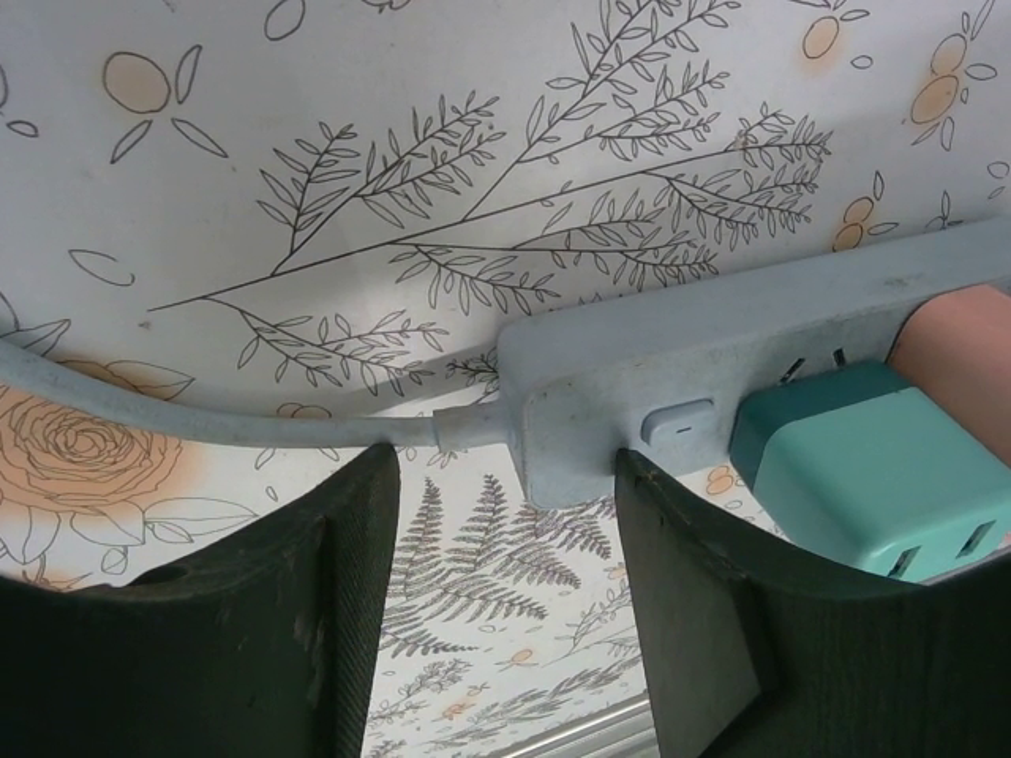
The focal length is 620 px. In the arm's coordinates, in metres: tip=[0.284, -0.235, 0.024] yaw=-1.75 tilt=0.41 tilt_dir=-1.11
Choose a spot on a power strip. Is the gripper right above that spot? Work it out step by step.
Power strip: pixel (632, 371)
Going straight down, the gripper lands at: (504, 458)
Error right in the image ≈ 0.027 m
Error up in the image ≈ 0.024 m
Image right, in the arm's axes = (cos(yaw), sin(yaw)) = (cos(-1.75), sin(-1.75)) = (-0.178, -0.984)
Image up, in the arm's axes = (-sin(yaw), cos(yaw)) = (0.984, -0.178)
Move = error right × image right + error up × image up = 0.027 × (-0.178, -0.984) + 0.024 × (0.984, -0.178) = (0.019, -0.031) m
New position = tip + move = (0.284, -0.235) + (0.019, -0.031) = (0.303, -0.266) m
Distance to move = √(0.019² + (-0.031)²) = 0.036 m
Lined up (within 0.02 m)? 0.036 ≥ 0.02, so no
